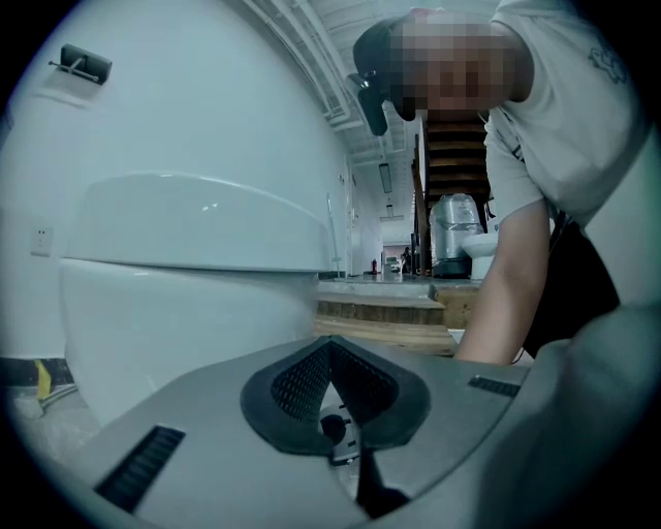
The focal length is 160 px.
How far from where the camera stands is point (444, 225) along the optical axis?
5.352ft

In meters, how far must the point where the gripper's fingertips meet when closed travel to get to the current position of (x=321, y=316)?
0.879

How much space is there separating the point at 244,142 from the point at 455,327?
169.3cm

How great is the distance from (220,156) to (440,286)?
1432 millimetres

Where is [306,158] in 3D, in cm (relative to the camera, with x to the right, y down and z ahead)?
(-22.4, -99.2, 132.0)

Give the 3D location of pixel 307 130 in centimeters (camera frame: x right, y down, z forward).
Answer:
(-22.9, -134.8, 130.6)

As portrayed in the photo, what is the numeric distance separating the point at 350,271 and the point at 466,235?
1678mm

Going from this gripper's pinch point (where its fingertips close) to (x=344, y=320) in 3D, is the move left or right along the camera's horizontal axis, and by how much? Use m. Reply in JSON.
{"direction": "right", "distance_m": 0.076}

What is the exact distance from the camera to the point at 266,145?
2.858ft

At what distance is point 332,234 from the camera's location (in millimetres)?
1781

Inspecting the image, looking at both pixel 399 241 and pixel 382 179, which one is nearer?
pixel 382 179

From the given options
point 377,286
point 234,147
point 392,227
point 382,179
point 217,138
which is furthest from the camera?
point 392,227

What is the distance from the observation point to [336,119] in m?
1.723

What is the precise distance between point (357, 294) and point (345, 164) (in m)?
2.203

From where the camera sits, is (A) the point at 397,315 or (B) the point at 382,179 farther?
(B) the point at 382,179

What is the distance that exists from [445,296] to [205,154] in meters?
1.488

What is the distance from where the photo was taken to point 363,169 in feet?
10.157

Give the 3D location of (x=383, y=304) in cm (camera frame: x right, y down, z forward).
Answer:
(30.9, 24.0, 85.0)

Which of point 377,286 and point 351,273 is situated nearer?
point 377,286

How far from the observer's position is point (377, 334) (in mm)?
655

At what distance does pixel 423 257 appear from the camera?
251.6 cm

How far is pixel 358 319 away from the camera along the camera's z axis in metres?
0.867

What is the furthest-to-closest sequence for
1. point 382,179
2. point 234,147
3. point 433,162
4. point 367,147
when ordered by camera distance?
point 382,179 > point 367,147 > point 433,162 > point 234,147

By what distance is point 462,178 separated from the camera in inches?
74.88

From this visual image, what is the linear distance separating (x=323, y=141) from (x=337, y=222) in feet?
3.486

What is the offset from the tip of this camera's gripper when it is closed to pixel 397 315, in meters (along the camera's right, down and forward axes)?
(0.358, 0.236, 0.674)

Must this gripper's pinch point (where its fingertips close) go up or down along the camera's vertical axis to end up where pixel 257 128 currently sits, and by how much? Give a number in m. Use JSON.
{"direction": "up", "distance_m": 0.924}
